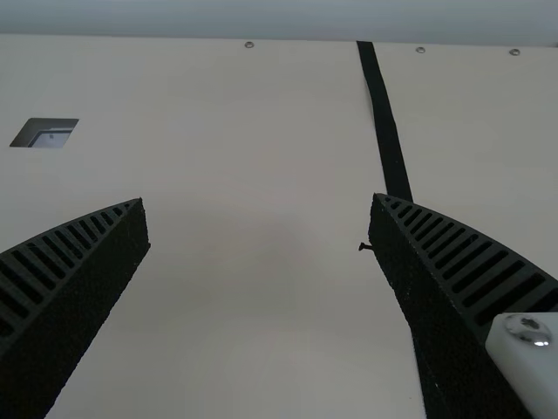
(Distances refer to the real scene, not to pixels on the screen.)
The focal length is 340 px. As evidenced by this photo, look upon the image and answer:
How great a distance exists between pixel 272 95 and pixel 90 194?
0.802 feet

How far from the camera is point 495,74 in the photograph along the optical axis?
47.5cm

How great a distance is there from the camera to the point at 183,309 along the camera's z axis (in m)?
0.271

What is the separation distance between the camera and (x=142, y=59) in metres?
0.492

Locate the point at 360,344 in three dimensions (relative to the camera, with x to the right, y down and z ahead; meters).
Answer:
(0.061, 0.102, 0.257)

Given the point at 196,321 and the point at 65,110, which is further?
the point at 65,110

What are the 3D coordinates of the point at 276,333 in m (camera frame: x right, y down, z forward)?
(-0.002, 0.095, 0.262)

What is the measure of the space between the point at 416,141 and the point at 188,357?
322mm

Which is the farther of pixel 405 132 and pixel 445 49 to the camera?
pixel 445 49

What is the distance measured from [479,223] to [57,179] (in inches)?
16.71

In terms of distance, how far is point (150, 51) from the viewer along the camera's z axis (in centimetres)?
50.7

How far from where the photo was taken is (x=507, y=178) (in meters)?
0.359

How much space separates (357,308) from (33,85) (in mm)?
497

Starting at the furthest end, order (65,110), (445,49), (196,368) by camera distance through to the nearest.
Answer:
(445,49) → (65,110) → (196,368)

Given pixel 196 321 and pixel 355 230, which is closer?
pixel 196 321

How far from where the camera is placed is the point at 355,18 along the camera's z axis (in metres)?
0.539

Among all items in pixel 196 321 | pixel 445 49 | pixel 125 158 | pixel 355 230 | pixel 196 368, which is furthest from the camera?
pixel 445 49

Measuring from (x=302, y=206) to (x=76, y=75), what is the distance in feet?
1.243

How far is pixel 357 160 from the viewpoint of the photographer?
37.2 cm

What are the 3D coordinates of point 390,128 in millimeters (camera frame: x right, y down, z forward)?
(130, -95, 403)

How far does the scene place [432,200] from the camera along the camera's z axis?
34.0 centimetres

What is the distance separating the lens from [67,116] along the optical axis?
415mm

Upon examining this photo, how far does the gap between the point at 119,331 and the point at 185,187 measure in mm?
147
